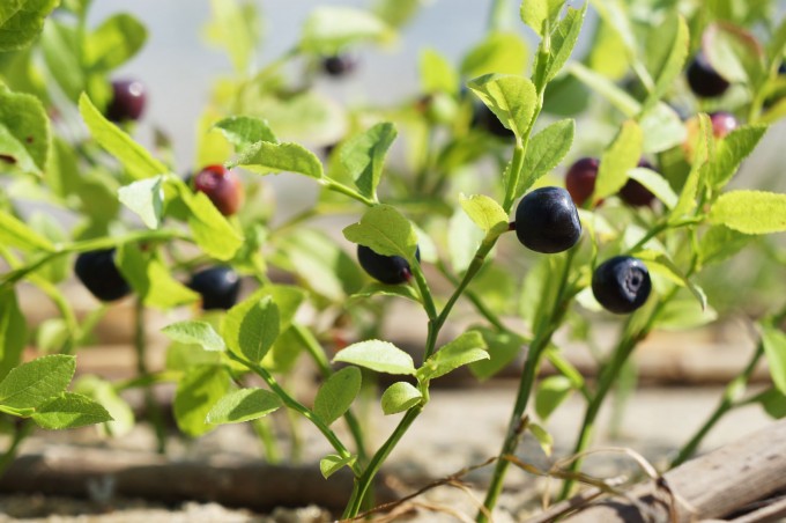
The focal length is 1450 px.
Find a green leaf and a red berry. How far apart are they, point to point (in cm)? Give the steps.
Green leaf: pixel (666, 54), depth ≈ 20.3 cm
Red berry: pixel (221, 188), depth ≈ 19.9 cm
Gap across the image ≈ 6.5 cm
Depth gap = 20.3 - 19.9 = 0.4 cm
Total distance = √(gap across the image² + depth gap²) = √(6.5² + 0.4²) = 6.5 cm
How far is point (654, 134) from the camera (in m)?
0.194
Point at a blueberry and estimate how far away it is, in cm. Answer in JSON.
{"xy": [548, 220], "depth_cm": 16.0}
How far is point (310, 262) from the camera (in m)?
0.224
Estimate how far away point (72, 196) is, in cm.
22.9
